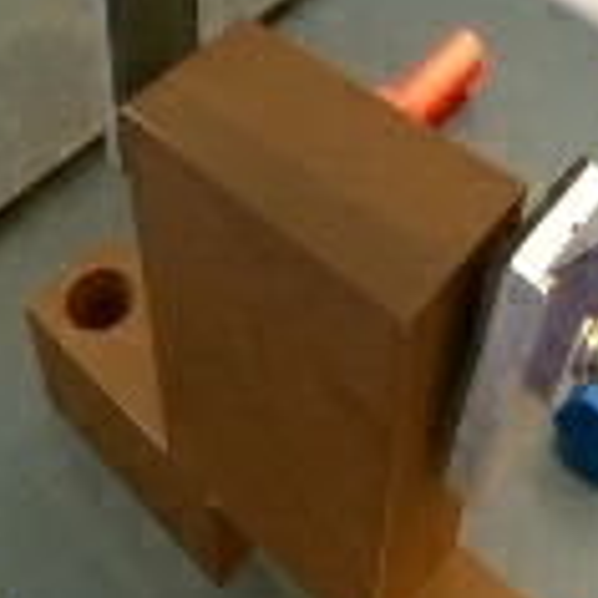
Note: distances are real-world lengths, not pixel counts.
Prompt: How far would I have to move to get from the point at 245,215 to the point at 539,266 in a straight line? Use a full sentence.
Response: The point at 245,215 and the point at 539,266 are 4 centimetres apart.

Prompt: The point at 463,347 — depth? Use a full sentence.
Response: The camera is separated from the point at 463,347 by 13 centimetres.

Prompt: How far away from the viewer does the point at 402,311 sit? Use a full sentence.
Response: The picture puts the point at 402,311 at a depth of 11 centimetres.

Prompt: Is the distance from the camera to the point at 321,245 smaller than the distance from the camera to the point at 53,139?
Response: yep

